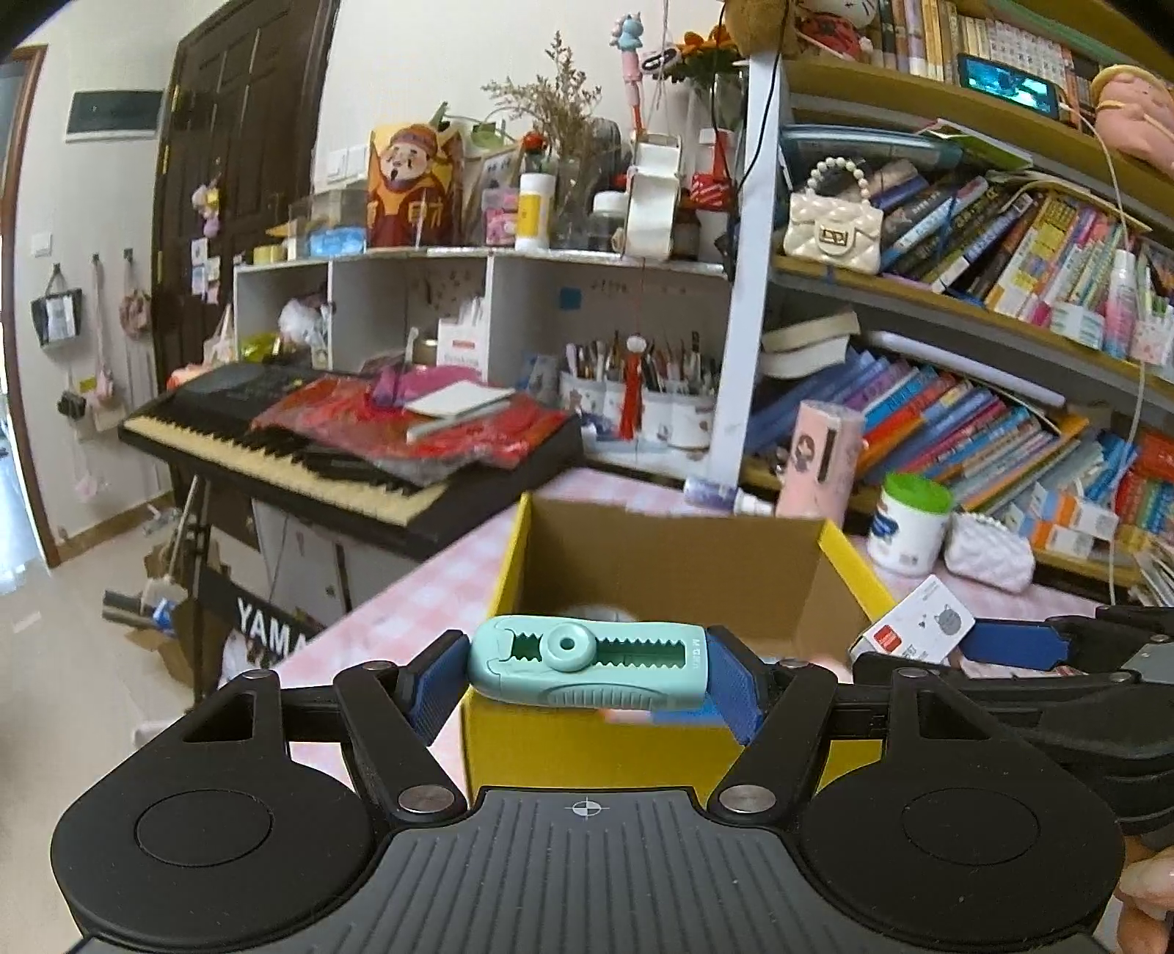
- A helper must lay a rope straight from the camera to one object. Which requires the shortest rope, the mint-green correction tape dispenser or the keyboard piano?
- The mint-green correction tape dispenser.
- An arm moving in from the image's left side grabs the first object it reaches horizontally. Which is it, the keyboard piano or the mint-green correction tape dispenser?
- The keyboard piano.
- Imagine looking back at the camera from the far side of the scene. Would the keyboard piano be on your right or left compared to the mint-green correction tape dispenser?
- Right.
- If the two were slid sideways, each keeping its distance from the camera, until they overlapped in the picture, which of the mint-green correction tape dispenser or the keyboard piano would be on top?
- The mint-green correction tape dispenser.
